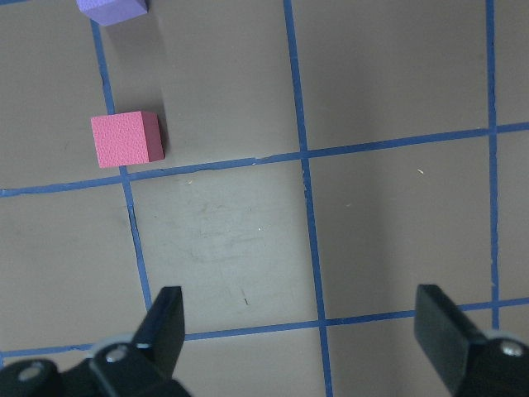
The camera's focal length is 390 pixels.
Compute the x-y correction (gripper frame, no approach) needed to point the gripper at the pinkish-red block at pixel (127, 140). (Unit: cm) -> left: 18.3 / up: 4.4
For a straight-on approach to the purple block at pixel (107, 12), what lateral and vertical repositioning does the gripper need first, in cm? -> left: 20.6 / up: 18.7
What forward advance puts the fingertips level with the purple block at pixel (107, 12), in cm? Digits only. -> 32.2
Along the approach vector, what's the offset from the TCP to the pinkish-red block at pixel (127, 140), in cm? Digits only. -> 29.5
